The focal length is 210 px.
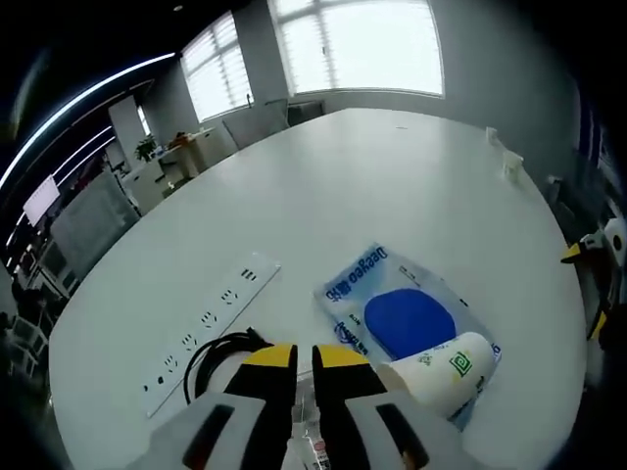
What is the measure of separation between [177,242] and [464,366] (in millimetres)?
486

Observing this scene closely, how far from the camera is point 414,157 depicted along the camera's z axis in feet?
1.597

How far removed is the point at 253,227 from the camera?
1.180ft

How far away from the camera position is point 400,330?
178mm

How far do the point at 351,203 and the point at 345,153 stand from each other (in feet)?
0.905

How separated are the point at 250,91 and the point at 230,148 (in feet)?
3.186

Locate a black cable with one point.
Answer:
(221,352)

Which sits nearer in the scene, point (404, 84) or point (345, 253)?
point (345, 253)

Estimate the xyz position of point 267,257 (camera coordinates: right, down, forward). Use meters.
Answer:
(-0.061, 0.013, 0.299)

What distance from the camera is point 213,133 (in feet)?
7.976

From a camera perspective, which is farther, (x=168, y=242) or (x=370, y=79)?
(x=370, y=79)

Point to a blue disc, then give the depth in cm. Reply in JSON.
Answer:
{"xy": [404, 315], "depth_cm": 18.7}

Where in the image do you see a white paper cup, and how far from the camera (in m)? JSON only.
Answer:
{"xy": [447, 366], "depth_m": 0.094}

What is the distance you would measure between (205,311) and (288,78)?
2541mm

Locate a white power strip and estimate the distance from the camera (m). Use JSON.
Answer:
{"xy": [210, 319], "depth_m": 0.235}

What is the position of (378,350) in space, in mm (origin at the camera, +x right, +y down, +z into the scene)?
(67, 98, 175)

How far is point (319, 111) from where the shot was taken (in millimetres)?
1848

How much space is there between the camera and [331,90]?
1.706 meters

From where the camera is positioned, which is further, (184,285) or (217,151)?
(217,151)

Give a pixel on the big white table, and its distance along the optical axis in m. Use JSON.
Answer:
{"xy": [362, 187], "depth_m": 0.395}

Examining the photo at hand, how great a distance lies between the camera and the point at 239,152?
787mm

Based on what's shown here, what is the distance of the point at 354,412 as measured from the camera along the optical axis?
0.051 meters
